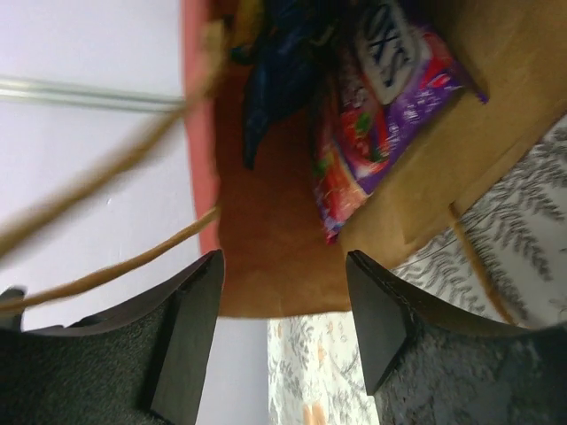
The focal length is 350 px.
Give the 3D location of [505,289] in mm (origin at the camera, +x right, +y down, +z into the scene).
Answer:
(87, 29, 137)

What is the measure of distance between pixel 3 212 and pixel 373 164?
636 millimetres

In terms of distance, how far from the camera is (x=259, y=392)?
1.947 feet

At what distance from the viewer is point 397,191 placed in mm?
210

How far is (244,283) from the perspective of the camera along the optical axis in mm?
233

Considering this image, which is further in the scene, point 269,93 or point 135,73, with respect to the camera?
point 135,73

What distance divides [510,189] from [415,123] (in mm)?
52

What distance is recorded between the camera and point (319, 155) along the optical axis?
0.251m

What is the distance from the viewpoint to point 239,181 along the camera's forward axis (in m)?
0.282

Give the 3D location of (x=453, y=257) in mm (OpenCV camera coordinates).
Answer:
(80, 20, 166)

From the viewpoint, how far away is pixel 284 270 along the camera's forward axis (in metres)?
0.248

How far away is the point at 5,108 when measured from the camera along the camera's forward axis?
601 mm

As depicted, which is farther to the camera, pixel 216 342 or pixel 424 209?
pixel 216 342

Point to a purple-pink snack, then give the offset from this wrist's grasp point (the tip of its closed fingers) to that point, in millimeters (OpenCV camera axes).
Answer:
(381, 115), offset (51, -72, 33)

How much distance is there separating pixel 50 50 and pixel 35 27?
4.3 centimetres

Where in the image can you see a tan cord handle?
(106, 270)

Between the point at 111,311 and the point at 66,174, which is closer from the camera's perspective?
the point at 111,311

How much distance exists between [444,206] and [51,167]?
65.4cm

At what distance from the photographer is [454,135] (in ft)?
0.539
